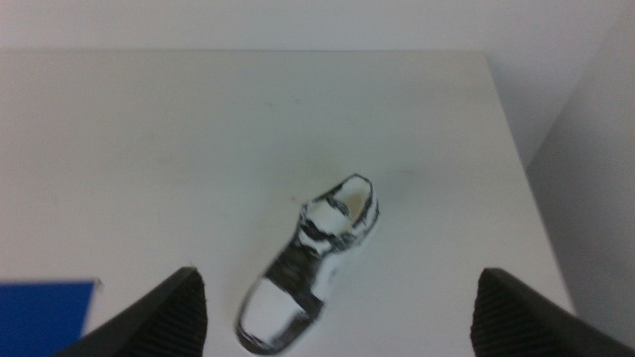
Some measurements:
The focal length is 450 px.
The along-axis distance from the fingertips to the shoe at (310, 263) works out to 0.20 meters.
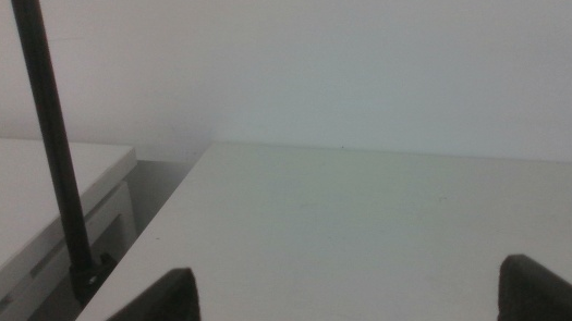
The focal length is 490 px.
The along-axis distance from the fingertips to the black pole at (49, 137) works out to 0.32 meters.
